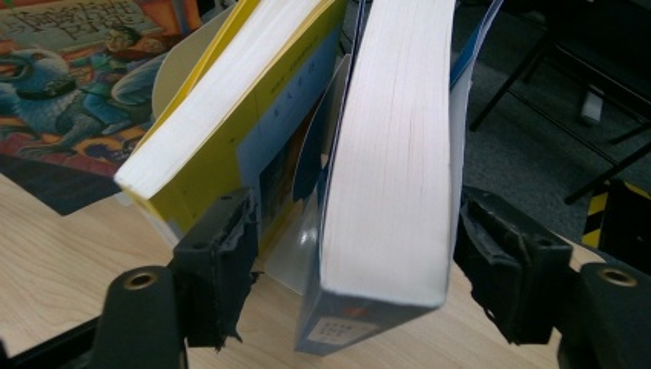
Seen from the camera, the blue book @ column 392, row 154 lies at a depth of 9 cm.
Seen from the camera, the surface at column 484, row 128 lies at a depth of 130 cm.
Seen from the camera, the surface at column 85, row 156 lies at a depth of 28 cm.
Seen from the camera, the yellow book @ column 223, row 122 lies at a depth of 11 cm.
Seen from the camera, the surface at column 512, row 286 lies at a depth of 7 cm.
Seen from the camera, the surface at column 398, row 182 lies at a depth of 8 cm.
